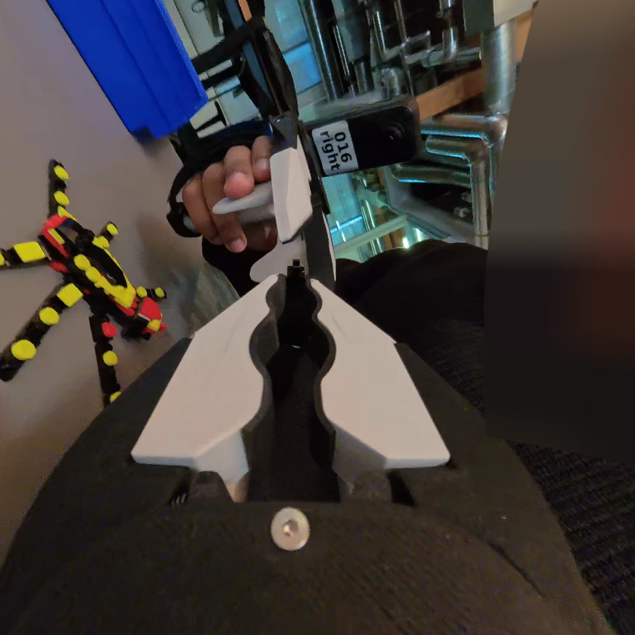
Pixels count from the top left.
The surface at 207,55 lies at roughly 134 cm from the camera.
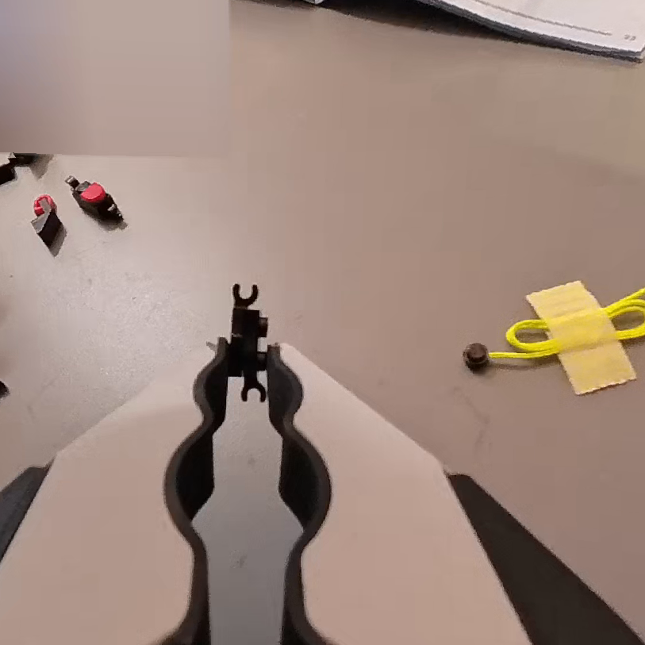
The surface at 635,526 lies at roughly 16 cm from the camera.
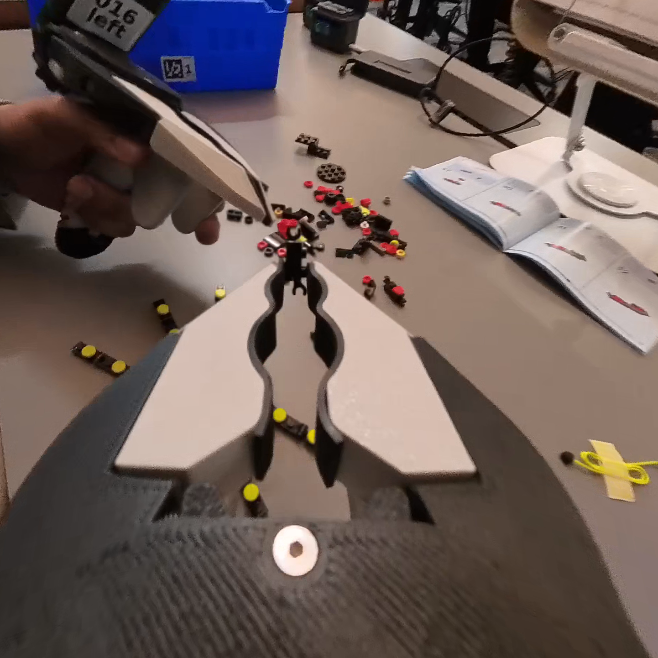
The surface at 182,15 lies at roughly 37 cm from the camera.
